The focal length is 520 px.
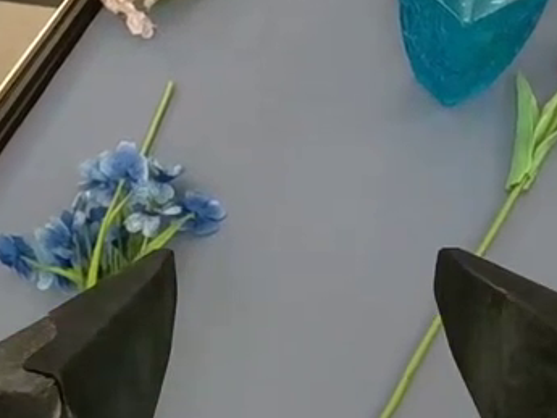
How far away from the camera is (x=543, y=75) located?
38.6cm

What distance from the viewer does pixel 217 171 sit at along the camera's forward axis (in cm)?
37.9

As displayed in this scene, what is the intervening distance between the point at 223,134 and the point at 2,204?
0.576 feet

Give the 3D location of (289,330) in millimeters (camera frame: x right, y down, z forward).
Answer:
(6, 72, 319)

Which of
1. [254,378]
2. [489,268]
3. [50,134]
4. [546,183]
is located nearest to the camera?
[489,268]

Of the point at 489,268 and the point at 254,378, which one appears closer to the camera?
the point at 489,268

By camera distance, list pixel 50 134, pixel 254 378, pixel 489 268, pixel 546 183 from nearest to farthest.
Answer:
pixel 489 268 < pixel 254 378 < pixel 546 183 < pixel 50 134

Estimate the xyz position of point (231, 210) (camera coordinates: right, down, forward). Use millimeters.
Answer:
(-33, 1, 362)

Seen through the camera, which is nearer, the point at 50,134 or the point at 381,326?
the point at 381,326

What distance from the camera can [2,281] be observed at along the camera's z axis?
0.355 metres

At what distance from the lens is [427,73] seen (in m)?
0.369

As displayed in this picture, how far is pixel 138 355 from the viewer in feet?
0.273

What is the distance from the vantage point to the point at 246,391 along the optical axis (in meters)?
0.305

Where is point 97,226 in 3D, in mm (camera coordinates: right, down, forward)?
(-116, 11, 331)

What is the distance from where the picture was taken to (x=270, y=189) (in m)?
0.367

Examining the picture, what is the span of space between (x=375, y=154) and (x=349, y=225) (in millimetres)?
58

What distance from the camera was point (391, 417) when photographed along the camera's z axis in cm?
29.0

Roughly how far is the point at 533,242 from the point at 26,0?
196.5 cm

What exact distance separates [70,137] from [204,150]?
11.4 centimetres

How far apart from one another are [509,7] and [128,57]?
0.990 feet

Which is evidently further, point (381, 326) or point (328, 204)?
point (328, 204)

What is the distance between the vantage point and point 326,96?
400mm

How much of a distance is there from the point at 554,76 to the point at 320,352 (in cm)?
26.3
